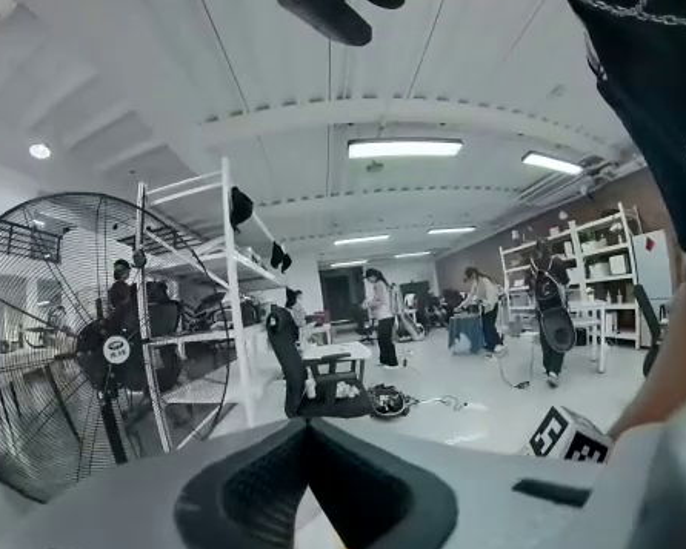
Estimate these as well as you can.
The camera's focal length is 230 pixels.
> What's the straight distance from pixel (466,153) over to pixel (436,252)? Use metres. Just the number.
3.27
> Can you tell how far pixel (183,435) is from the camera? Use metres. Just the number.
1.17
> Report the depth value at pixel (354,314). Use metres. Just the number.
5.38
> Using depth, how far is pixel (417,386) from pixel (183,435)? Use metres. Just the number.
2.63
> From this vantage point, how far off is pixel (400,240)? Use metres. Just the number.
5.78
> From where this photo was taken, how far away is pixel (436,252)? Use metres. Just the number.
6.07
